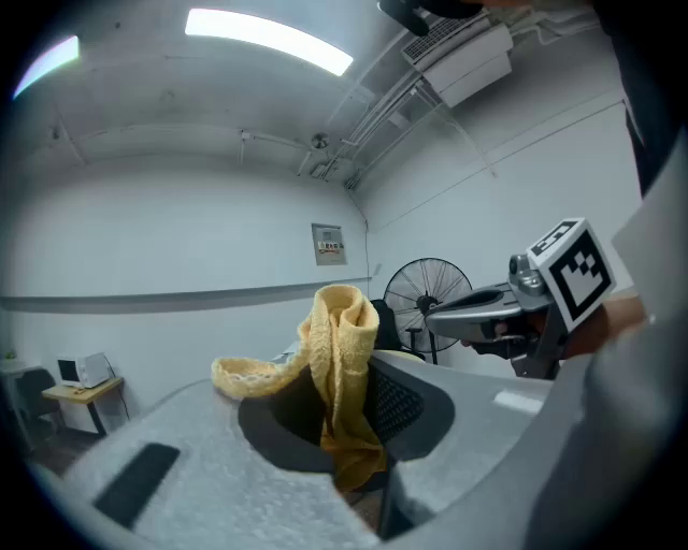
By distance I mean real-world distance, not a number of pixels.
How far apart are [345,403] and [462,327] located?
13.0 centimetres

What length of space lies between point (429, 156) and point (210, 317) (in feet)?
9.308

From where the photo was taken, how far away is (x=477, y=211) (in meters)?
1.215

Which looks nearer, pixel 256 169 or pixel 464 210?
pixel 464 210

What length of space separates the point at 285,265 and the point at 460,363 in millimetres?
2063

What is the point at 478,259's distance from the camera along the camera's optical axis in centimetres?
125.5

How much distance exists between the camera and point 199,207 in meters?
1.205

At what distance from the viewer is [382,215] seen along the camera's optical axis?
84.79 inches

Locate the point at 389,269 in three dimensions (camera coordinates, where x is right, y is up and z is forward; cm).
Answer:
(61.8, 4.5, 210.9)

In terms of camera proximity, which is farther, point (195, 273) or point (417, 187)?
point (417, 187)

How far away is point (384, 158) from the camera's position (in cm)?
200.1

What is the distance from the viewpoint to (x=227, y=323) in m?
1.292

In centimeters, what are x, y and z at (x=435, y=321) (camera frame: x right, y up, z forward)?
(10.1, -5.4, 15.9)

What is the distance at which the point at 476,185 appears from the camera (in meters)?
1.177

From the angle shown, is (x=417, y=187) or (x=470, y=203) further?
(x=417, y=187)

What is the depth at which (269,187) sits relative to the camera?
1.687 m

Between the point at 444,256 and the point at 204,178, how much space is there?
8.722 feet

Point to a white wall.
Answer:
(162,323)
